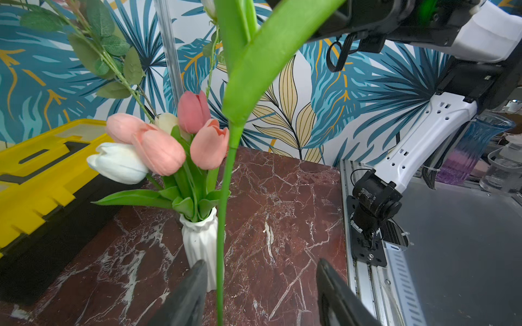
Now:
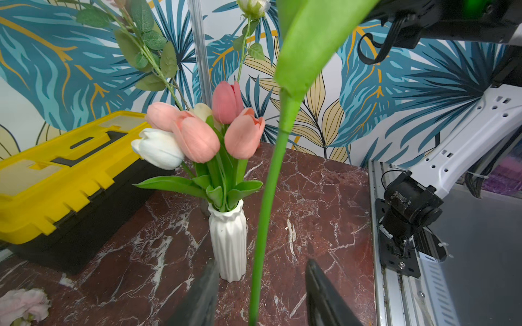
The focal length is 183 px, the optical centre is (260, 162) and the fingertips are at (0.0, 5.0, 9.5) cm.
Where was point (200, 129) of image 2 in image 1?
[163, 142]
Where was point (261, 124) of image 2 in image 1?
[225, 134]
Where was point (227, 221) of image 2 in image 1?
[200, 231]
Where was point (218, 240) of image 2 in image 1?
[192, 251]
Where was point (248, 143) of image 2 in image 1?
[212, 154]
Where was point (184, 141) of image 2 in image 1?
[146, 155]
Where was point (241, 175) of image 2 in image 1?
[213, 184]
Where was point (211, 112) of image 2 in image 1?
[177, 122]
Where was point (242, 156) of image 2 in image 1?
[208, 167]
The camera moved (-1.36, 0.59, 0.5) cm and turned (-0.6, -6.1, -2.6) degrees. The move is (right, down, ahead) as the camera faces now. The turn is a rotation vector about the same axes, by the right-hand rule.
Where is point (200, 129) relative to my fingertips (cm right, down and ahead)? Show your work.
Same point in image 1: (163, 142)
Lens distortion: small, but non-square pixels can throw off triangulation
Estimated depth ~ 16.2 cm
Right of the camera ~ -5.3 cm
Down from the camera ~ -2.7 cm
From the fingertips = (right, down, depth) - fingertips = (-5.3, -2.7, 16.2) - (0.0, 5.0, 9.5) = (-5.3, -7.7, 6.7) cm
Between the fingers? no
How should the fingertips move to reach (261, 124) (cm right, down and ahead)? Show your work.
Same point in image 1: (225, 134)
Lens distortion: small
With the camera's turn undone = (225, 134) rotated by (0.6, 6.1, 2.6) degrees = (246, 131)
Disparity in x = 246 - 261 = -15 px
Pixels from centre = 246 - 260 = -14 px
Depth = (focal length * move right - pixels from centre * move ahead) / disparity = (183 * (-1.36) - (-14) * 0.5) / (-15) = (-248.88 - (-7)) / (-15) = -241.88 / (-15) = 16.1 cm
Right of the camera ~ 0.0 cm
Down from the camera ~ -3.1 cm
From the fingertips = (right, down, depth) - fingertips = (0.0, -3.1, 16.1) - (0.0, 5.0, 9.5) = (0.0, -8.1, 6.6) cm
Between the fingers? no
